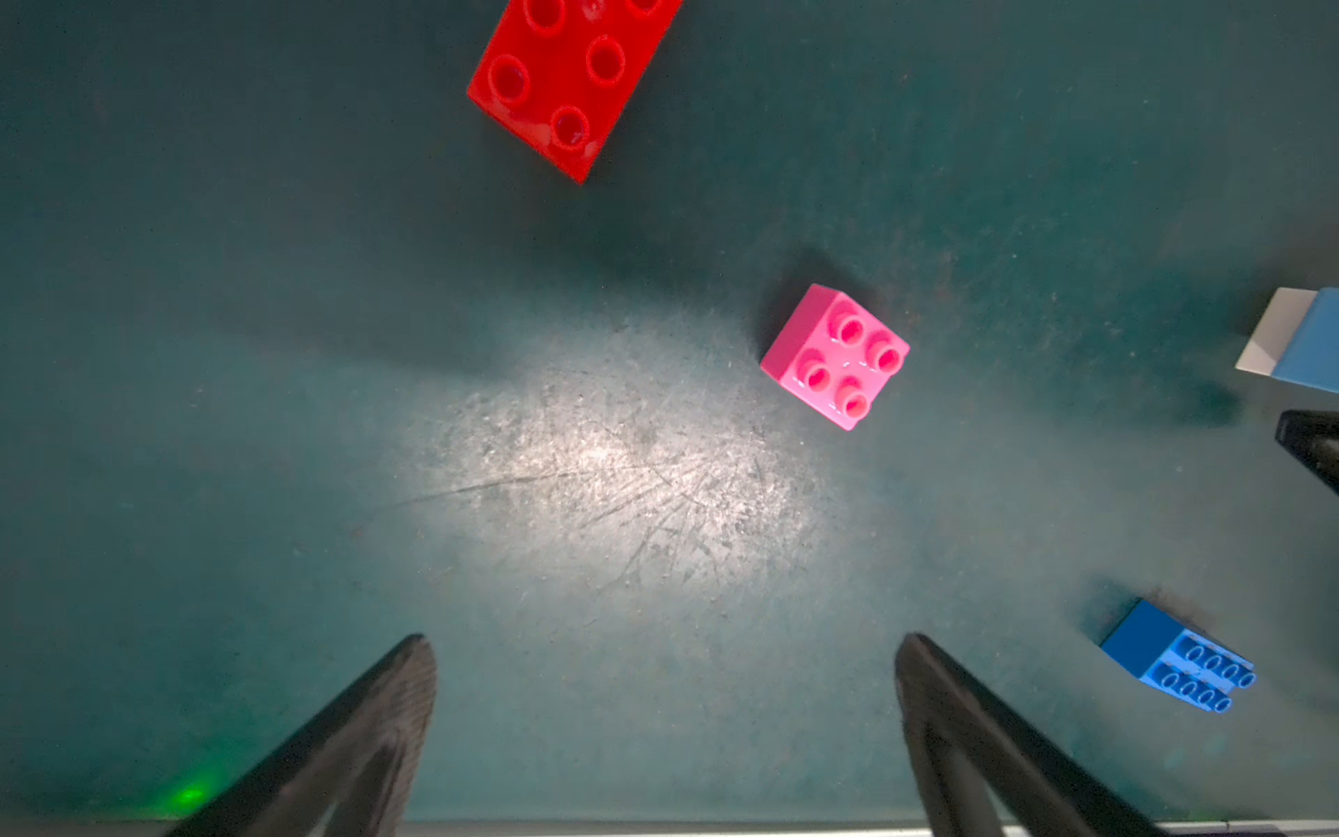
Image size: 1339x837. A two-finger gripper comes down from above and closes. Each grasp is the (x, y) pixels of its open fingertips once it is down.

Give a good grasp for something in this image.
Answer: [[763, 308], [880, 396]]

